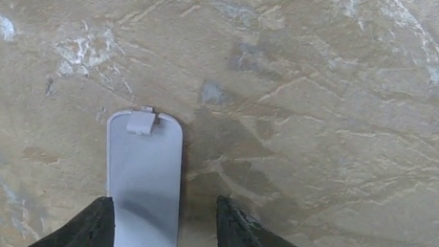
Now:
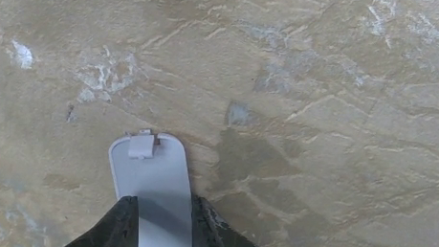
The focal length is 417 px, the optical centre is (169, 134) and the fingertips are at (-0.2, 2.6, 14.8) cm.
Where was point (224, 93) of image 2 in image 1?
[198, 71]
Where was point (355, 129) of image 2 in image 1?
[327, 112]
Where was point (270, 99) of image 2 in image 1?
[243, 78]
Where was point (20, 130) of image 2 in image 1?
[1, 102]
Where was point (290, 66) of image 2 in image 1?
[263, 46]
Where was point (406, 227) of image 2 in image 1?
[376, 214]
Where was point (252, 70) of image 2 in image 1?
[225, 49]
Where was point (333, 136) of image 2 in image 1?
[305, 118]
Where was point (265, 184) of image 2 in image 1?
[237, 165]
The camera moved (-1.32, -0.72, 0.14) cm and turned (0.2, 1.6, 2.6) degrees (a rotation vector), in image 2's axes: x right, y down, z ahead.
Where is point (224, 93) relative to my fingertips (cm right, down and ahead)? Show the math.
Match in image 1: (198, 71)
Lens distortion: small
Without the rotation = (198, 71) rotated by (-0.2, -1.6, -2.6) degrees = (183, 72)
Disparity in x = 183 − 224 = -41 px
Pixels from centre = 183 − 169 = 14 px
Depth = (focal length × move right − pixels from centre × move ahead) ÷ disparity = (417 × (-1.32) − 14 × 0.14) ÷ (-41) = (-550.44 − 1.96) ÷ (-41) = -552.4 ÷ (-41) = 13.5 cm
Right of the camera = (x − centre x) × depth ÷ focal length = (224 − 169) × 13.5 ÷ 417 = 1.8 cm
Down from the camera = (y − centre y) × depth ÷ focal length = (93 − 134) × 13.5 ÷ 417 = -1.3 cm
From the fingertips = (right, down, depth) − fingertips = (1.8, -1.3, 13.5) − (-0.2, 2.6, 14.8) = (2.0, -3.9, -1.3) cm
Between the fingers? no
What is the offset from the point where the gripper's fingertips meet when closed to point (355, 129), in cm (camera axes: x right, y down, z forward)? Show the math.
Match in image 1: (327, 112)
Lens distortion: small
Without the rotation = (327, 112) rotated by (-0.2, -1.6, -2.6) degrees = (313, 107)
Disparity in x = 313 − 355 = -42 px
Pixels from centre = 313 − 169 = 144 px
Depth = (focal length × move right − pixels from centre × move ahead) ÷ disparity = (417 × (-1.32) − 144 × 0.14) ÷ (-42) = (-550.44 − 20.16) ÷ (-42) = -570.6 ÷ (-42) = 13.6 cm
Right of the camera = (x − centre x) × depth ÷ focal length = (355 − 169) × 13.6 ÷ 417 = 6.1 cm
Down from the camera = (y − centre y) × depth ÷ focal length = (129 − 134) × 13.6 ÷ 417 = -0.2 cm
From the fingertips = (right, down, depth) − fingertips = (6.1, -0.2, 13.6) − (-0.2, 2.6, 14.8) = (6.3, -2.8, -1.2) cm
Between the fingers? no
